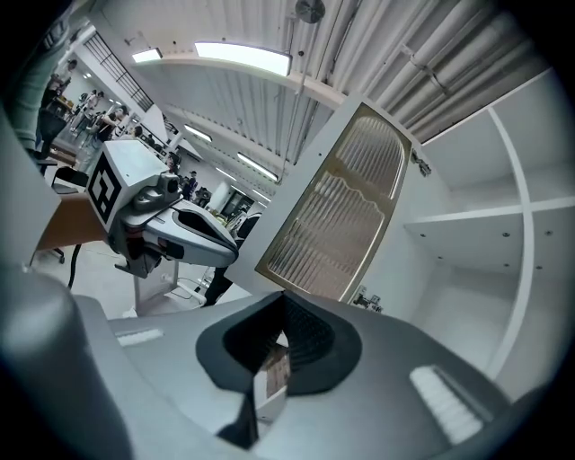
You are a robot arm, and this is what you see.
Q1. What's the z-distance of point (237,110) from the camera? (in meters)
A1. I'd say 2.042 m.

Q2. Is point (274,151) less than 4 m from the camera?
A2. Yep.

